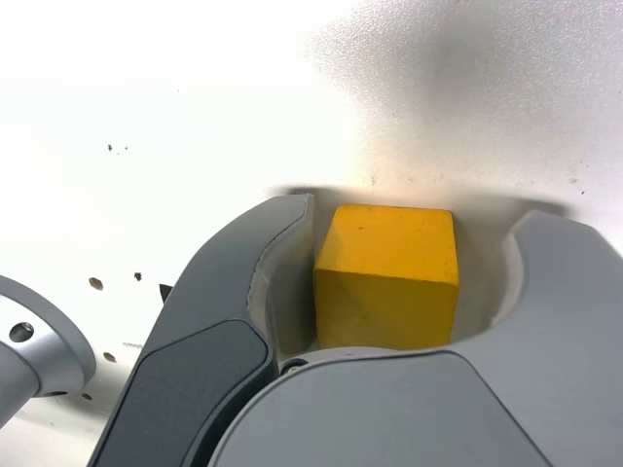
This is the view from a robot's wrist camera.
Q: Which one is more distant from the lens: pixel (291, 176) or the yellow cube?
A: Pixel (291, 176).
